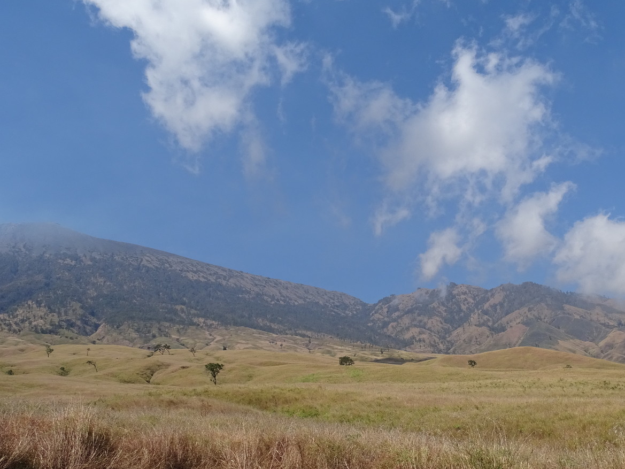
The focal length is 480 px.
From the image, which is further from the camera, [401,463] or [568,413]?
[568,413]

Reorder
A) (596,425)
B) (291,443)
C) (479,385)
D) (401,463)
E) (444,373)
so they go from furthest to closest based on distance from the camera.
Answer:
1. (444,373)
2. (479,385)
3. (596,425)
4. (291,443)
5. (401,463)

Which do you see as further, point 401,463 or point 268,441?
point 268,441

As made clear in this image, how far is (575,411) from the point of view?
2457 centimetres

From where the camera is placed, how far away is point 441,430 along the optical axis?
2234 cm

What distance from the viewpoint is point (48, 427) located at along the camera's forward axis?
31.7 ft

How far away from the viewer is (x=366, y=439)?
436 inches

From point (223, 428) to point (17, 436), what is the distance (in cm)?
496

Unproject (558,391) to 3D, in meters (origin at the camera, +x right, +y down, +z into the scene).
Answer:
(20.81, 13.42, 38.27)

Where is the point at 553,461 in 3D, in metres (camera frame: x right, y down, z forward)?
(4.99, 4.73, 9.28)

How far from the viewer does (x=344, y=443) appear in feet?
34.5

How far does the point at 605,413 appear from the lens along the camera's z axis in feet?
77.0

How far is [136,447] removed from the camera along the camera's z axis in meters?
10.0

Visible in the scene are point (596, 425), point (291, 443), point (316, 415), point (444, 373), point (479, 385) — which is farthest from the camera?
point (444, 373)

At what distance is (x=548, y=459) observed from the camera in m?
9.58

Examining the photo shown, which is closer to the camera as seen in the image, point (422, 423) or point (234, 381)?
point (422, 423)

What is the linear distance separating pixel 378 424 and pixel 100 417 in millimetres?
16105

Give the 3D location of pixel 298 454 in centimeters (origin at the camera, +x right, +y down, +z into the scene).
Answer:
(-30, 478, 993)

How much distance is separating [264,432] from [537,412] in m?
20.7

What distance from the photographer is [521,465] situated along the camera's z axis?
8268mm

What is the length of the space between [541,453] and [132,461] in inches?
354

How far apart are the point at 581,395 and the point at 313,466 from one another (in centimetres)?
3319

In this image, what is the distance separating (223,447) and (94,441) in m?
2.65
